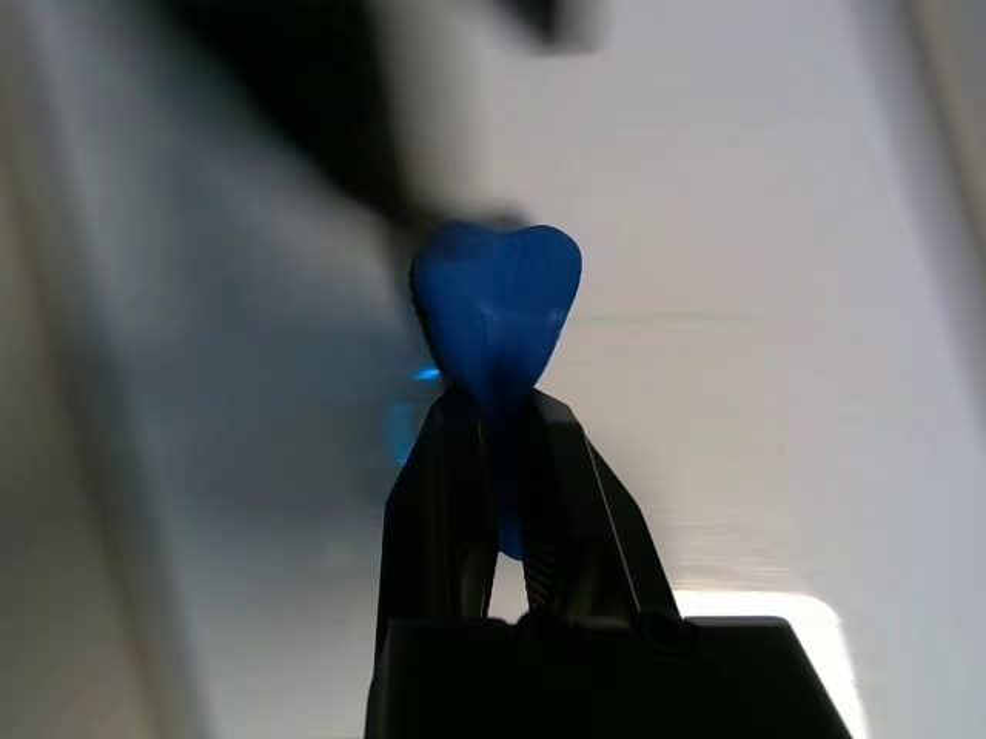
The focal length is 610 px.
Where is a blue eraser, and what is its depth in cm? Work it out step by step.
Position in the image: (496, 300)
Edges: (411, 282), (553, 346)
Size in the image = √((553 − 411)² + (346 − 282)²) = 156 px
Real size ≈ 3.4 cm
Distance from the camera = focal length × real size / size in the image = 610 × 3.4 / 156 = 13.3 cm
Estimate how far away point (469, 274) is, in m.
0.129
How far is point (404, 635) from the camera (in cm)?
6.3
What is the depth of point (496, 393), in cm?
13.0
